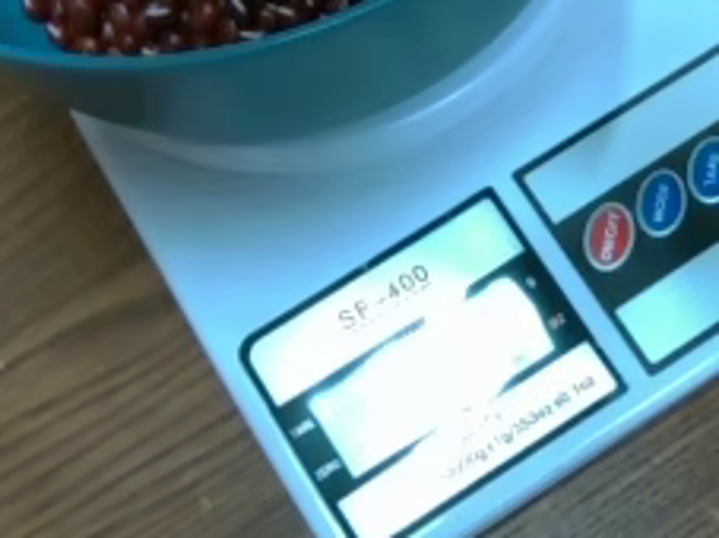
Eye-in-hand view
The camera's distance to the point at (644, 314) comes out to 0.222m.
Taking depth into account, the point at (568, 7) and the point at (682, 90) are 0.034m apart.
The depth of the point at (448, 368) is 0.226m.
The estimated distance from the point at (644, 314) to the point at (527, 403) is 0.033m.
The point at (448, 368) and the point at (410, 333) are 0.012m apart.
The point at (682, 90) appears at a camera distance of 0.234m.
